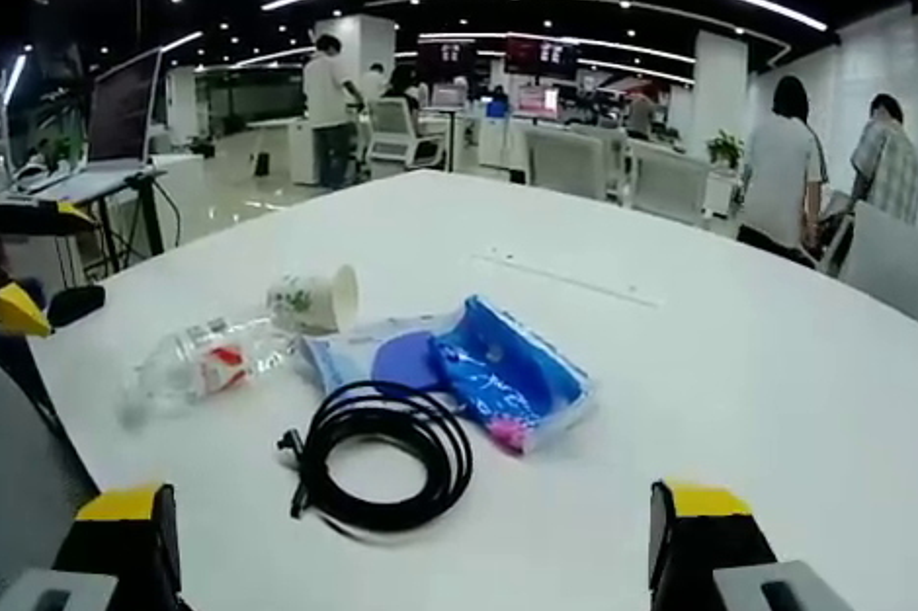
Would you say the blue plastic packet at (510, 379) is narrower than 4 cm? no
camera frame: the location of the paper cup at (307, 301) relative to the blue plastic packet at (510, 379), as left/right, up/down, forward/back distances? left 18.5 cm, up 6.6 cm, forward 7.5 cm
